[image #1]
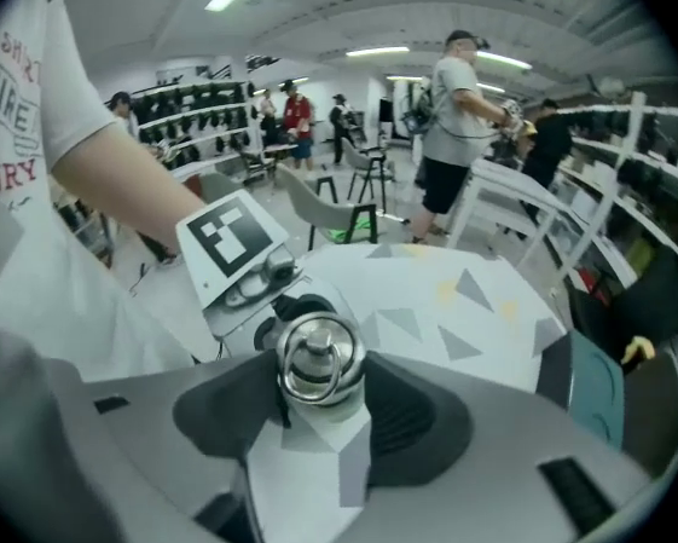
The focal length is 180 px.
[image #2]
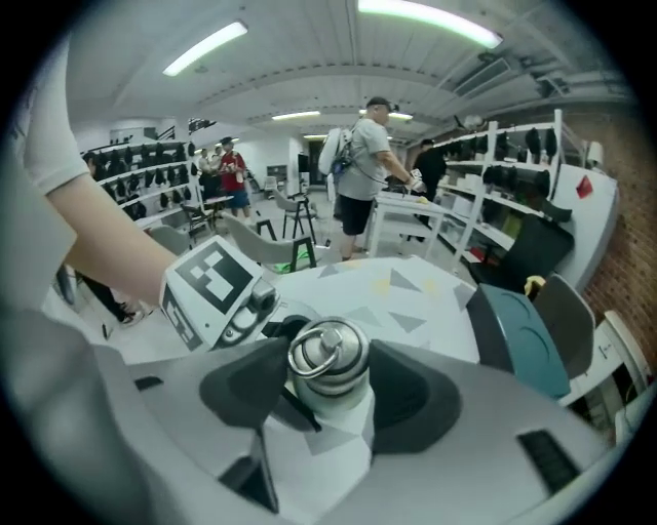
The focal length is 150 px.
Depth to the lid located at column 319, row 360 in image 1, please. 10.6 cm from the camera.
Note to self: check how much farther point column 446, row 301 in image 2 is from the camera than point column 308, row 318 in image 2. Looks like 12.1 cm.
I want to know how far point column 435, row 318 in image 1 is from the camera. About 25.9 cm from the camera.
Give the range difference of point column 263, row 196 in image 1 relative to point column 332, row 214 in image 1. 169.9 cm behind.
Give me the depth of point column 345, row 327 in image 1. 11.7 cm, roughly.
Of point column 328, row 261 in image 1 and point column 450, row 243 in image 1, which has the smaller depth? That would be point column 328, row 261 in image 1.
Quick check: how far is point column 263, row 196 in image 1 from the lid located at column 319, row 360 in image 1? That's roughly 284.5 cm.
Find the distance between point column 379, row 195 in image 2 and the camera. The camera is 132.2 cm from point column 379, row 195 in image 2.
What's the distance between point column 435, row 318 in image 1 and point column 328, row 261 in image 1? Just about 21.5 cm.
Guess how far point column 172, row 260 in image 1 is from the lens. I'd say 128.5 cm.
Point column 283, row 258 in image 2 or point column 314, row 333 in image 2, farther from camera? It's point column 283, row 258 in image 2.
